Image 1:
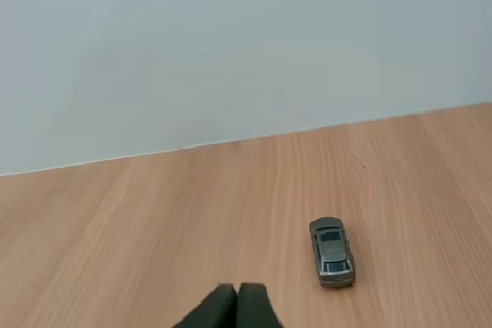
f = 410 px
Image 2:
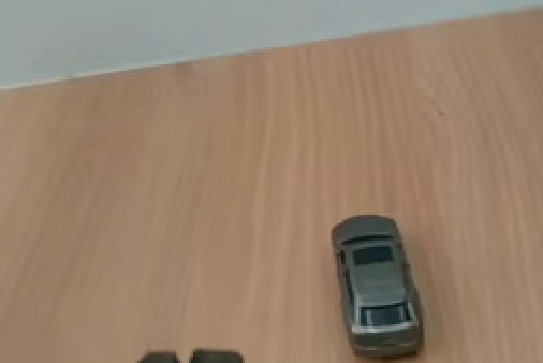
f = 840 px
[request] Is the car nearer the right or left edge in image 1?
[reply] right
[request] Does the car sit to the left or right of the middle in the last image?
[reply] right
